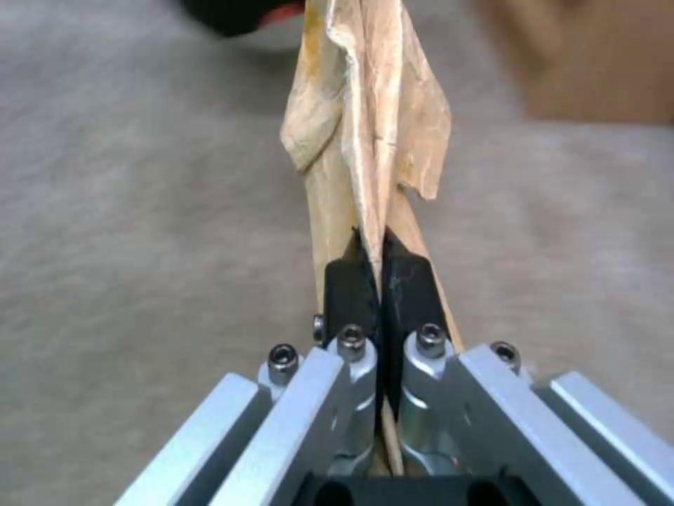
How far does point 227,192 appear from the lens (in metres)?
0.32

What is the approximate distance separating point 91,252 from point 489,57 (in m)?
0.55

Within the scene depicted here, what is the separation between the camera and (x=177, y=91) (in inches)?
14.42

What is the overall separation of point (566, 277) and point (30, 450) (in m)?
0.47

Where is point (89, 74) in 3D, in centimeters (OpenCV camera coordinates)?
(-25.6, -13.9, 35.0)

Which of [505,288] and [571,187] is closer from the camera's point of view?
[505,288]

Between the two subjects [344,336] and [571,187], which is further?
[571,187]

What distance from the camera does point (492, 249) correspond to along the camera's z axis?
0.36 metres

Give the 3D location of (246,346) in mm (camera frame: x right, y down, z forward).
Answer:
(-69, 53, 259)

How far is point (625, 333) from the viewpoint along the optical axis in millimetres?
349

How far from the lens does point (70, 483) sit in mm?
200

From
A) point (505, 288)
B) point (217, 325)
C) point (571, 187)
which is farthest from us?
point (571, 187)

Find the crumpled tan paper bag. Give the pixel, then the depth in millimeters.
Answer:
(365,126), 127 millimeters

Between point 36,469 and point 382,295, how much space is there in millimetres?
227

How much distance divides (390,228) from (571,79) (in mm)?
483

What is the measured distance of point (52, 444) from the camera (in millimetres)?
207

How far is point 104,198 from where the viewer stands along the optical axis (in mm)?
290

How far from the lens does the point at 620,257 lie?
0.40 metres
